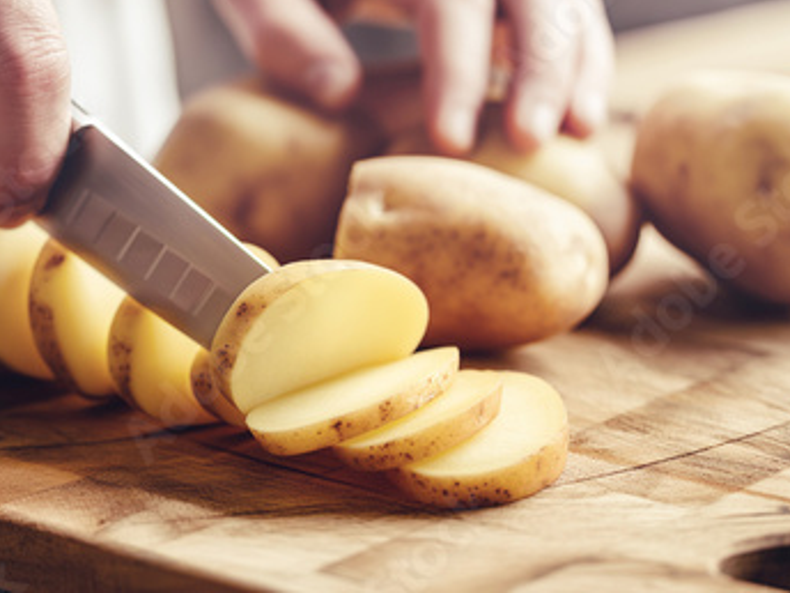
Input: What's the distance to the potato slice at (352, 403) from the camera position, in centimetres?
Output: Roughly 51.0 centimetres from the viewpoint.
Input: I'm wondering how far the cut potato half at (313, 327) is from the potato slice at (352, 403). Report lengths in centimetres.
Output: Somewhere around 2.6 centimetres.
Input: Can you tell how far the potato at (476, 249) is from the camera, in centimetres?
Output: About 60.1 centimetres.
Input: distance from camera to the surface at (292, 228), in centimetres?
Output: Its depth is about 69.1 centimetres.
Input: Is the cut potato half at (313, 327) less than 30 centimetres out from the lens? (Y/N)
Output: N.
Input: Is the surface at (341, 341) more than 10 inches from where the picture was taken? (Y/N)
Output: Y.
